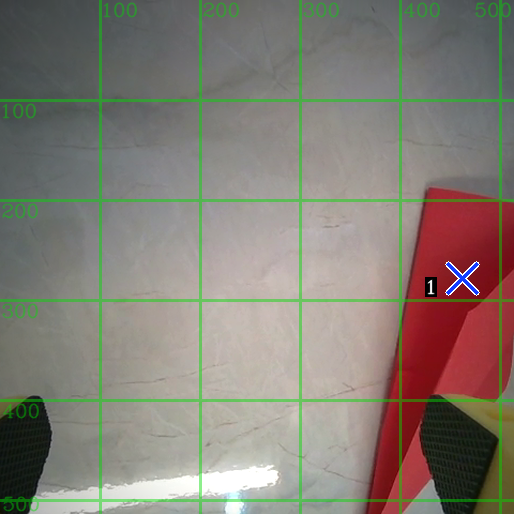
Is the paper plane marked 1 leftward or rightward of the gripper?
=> right
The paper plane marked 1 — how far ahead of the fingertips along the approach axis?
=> 12.6 centimetres
